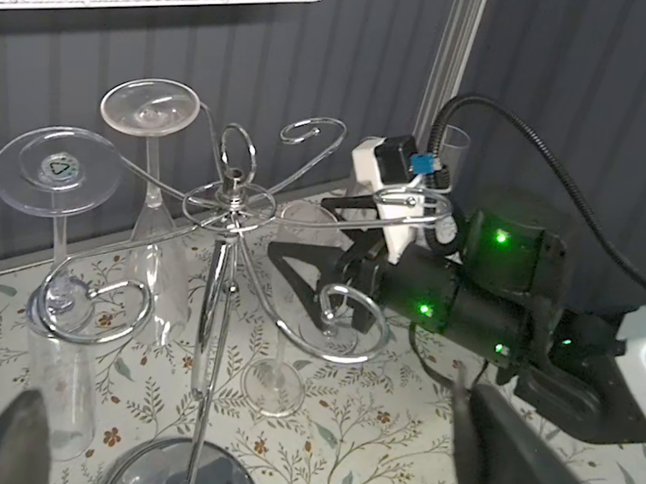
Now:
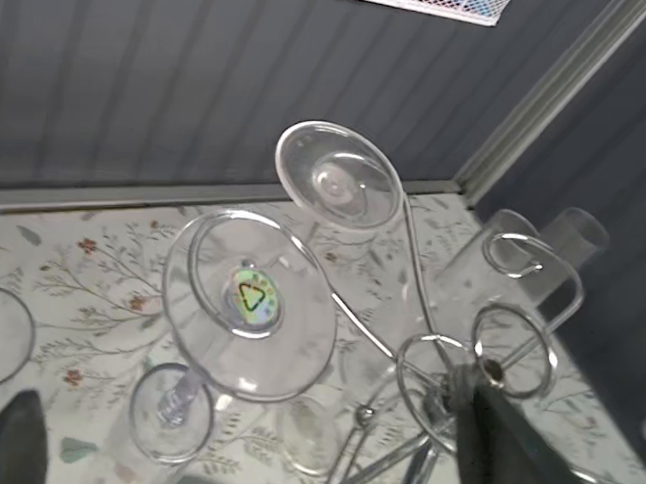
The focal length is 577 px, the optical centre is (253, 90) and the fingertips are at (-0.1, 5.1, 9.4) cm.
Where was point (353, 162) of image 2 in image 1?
[169, 101]
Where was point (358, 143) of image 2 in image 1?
[177, 88]
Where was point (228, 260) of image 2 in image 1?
[43, 153]
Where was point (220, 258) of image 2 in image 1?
[38, 154]
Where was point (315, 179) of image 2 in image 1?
[137, 116]
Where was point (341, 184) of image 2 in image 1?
[158, 114]
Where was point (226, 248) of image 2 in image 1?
[42, 148]
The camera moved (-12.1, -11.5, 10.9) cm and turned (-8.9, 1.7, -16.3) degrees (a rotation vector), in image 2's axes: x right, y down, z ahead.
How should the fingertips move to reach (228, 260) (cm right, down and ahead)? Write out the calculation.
Same point in image 1: (43, 153)
Lens distortion: small
Without the rotation = (43, 153) rotated by (8.9, -1.7, 16.3) degrees = (26, 0)
Disparity in y = 0 − 260 = -260 px
Pixels from centre = 0 − 90 = -90 px
Depth = (focal length × move down − pixels from centre × move ahead) ÷ disparity = (577 × (-11.5) − (-90) × 10.9) ÷ (-260) = (-6635.5 − (-981)) ÷ (-260) = -5654.5 ÷ (-260) = 21.7 cm
Right of the camera ≈ -0.9 cm
Down from the camera ≈ 6.0 cm
From the fingertips = (right, down, depth) − fingertips = (-0.9, 6.0, 21.7) − (-0.1, 5.1, 9.4) = (-0.8, 0.9, 12.3) cm
Is that point where the fingertips would close? no
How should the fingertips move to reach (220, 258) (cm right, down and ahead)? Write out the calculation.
Same point in image 1: (38, 154)
Lens distortion: small
Without the rotation = (38, 154) rotated by (8.9, -1.7, 16.3) degrees = (21, -1)
Disparity in y = -1 − 258 = -259 px
Pixels from centre = -1 − 90 = -91 px
Depth = (focal length × move down − pixels from centre × move ahead) ÷ disparity = (577 × (-11.5) − (-91) × 10.9) ÷ (-259) = (-6635.5 − (-991.9)) ÷ (-259) = -5643.6 ÷ (-259) = 21.8 cm
Right of the camera ≈ -1.2 cm
Down from the camera ≈ 5.9 cm
From the fingertips = (right, down, depth) − fingertips = (-1.2, 5.9, 21.8) − (-0.1, 5.1, 9.4) = (-1.1, 0.8, 12.4) cm
Is that point where the fingertips would close? no
